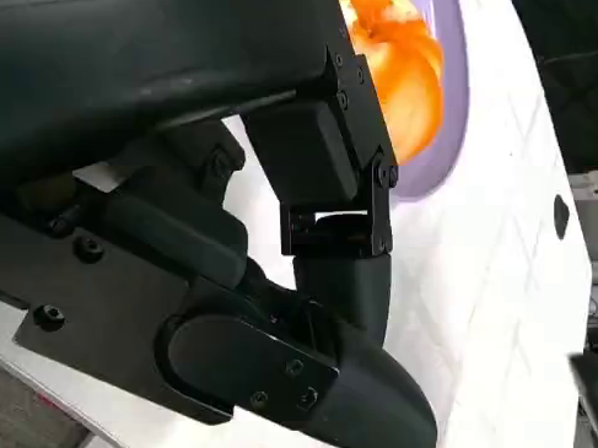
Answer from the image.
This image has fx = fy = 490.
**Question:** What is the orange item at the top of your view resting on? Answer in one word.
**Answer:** Plate

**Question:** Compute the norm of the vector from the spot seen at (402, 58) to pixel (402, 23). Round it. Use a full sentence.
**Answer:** The estimated distance from pixel (402, 23) to the spot seen at (402, 58) is 2 cm.

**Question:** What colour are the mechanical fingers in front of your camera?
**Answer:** The mechanical fingers are black.

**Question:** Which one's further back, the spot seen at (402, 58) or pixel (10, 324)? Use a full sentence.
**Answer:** Between the spot seen at (402, 58) and pixel (10, 324), the greater distance from the camera belongs to the spot seen at (402, 58).

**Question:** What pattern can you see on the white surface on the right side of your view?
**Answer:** Faint crisscrossing diagonal lines

